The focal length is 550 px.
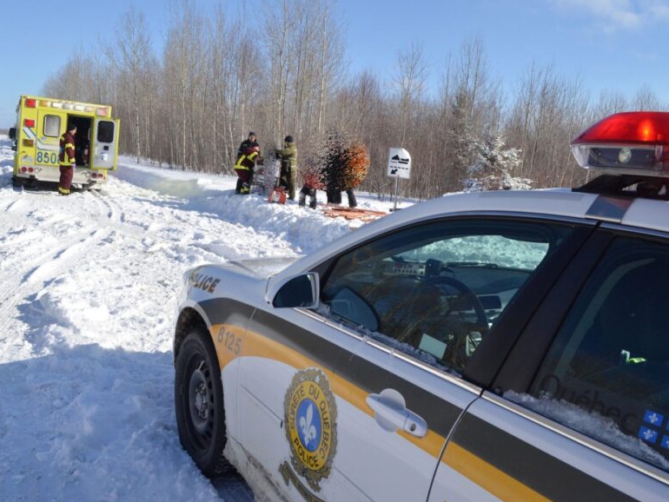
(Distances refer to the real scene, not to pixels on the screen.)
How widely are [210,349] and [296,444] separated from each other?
106 cm

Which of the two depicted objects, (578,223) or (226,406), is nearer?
(578,223)

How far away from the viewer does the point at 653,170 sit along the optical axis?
149 cm

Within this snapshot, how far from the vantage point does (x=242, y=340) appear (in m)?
2.69

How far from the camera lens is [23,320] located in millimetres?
5301

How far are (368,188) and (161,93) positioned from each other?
2229cm

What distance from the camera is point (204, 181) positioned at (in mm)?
20738

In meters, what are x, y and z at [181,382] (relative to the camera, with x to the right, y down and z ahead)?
(-0.95, 0.81, 3.36)

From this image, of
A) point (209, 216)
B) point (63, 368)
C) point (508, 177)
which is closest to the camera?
point (63, 368)

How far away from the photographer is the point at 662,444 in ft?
4.07

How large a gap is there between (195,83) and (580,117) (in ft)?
83.9

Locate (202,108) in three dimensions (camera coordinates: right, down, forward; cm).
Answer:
(-937, -1011, 3872)

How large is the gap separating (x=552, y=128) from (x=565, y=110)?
1.39m

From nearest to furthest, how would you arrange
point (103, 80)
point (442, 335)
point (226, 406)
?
point (442, 335), point (226, 406), point (103, 80)

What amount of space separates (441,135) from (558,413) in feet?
120

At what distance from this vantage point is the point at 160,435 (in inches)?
134

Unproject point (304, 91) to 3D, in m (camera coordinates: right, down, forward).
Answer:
(-1.71, -9.12, 31.18)

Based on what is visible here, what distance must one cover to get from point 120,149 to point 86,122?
139 feet

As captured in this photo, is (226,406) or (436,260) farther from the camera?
(226,406)

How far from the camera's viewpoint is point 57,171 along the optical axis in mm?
16726

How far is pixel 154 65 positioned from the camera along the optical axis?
148 ft

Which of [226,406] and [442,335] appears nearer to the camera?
[442,335]

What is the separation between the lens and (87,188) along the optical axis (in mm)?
18135
